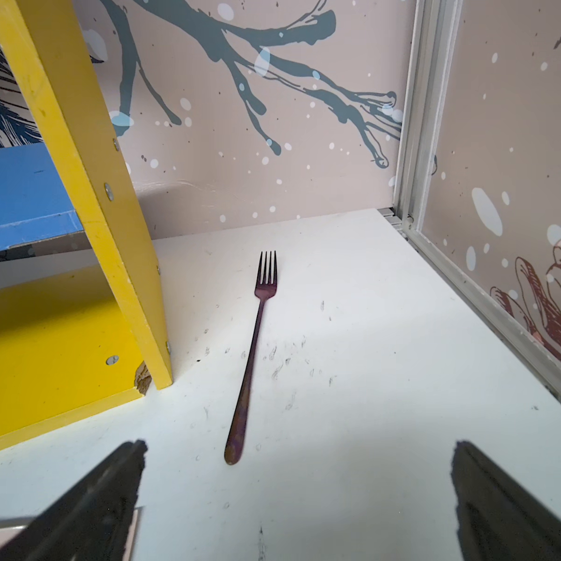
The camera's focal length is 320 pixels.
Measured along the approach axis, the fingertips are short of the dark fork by 269 mm.
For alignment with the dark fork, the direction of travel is left.
